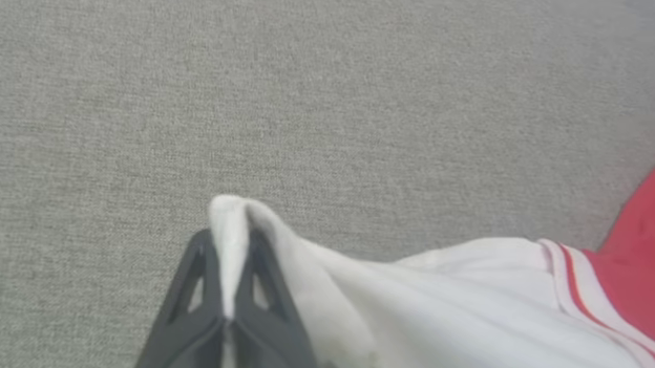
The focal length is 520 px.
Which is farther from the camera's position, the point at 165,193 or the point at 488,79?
the point at 488,79

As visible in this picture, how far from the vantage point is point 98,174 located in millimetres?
180

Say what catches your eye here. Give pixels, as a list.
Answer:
- white sleeve (502, 349)

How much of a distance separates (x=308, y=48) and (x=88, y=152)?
0.128 meters

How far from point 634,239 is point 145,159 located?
0.204m

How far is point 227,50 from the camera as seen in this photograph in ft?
0.814

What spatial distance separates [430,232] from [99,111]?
142 millimetres

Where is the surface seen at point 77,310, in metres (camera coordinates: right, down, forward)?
(-0.078, 0.040, 0.149)

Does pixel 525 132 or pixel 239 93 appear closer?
pixel 239 93

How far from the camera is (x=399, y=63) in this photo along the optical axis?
280 mm

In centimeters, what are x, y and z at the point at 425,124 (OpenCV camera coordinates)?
(4.5, -2.8, 25.2)

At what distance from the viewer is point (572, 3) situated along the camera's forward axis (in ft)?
1.321

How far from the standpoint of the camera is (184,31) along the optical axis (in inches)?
9.84

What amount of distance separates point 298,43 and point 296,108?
5.2cm

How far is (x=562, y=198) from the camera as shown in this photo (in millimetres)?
244

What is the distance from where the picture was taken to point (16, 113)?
187 millimetres

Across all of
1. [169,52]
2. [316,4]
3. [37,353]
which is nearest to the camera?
[37,353]

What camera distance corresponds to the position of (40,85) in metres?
0.200
